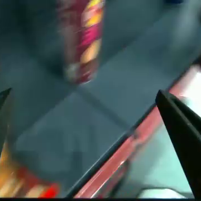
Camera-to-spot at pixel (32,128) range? 32.4 cm
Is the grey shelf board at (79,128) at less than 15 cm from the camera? No
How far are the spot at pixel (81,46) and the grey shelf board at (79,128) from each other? 14.5 cm
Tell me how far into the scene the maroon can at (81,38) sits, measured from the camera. 30.1 cm
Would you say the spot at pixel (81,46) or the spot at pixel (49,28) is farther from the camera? The spot at pixel (49,28)
